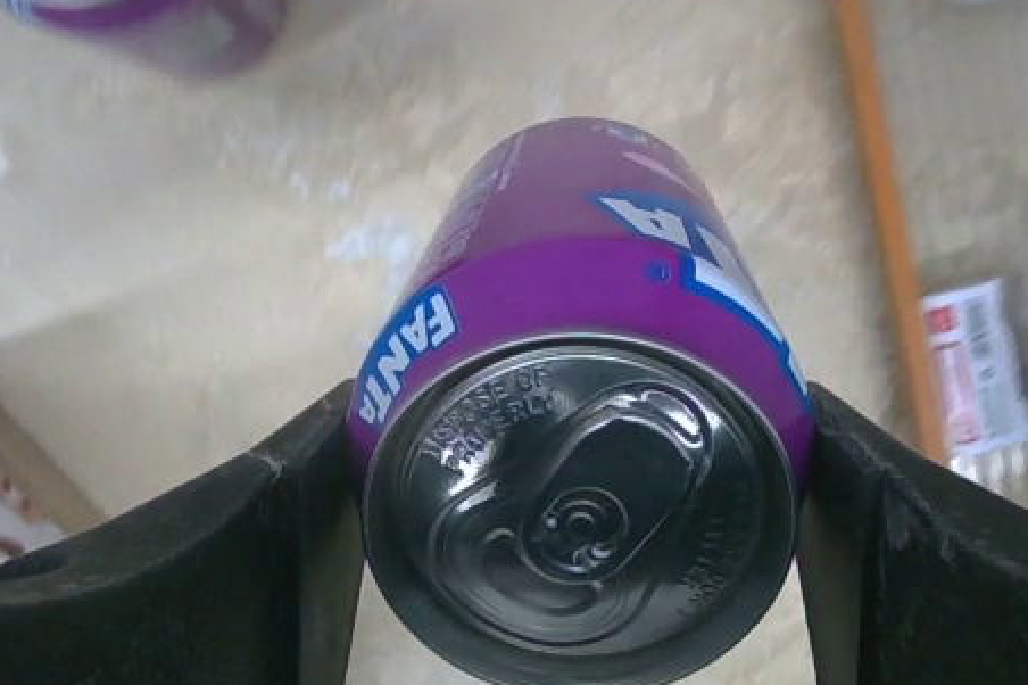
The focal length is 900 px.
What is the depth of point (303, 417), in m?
0.128
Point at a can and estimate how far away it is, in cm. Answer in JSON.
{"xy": [581, 403], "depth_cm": 10.7}
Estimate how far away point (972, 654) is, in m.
0.074
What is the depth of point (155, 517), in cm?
9.0
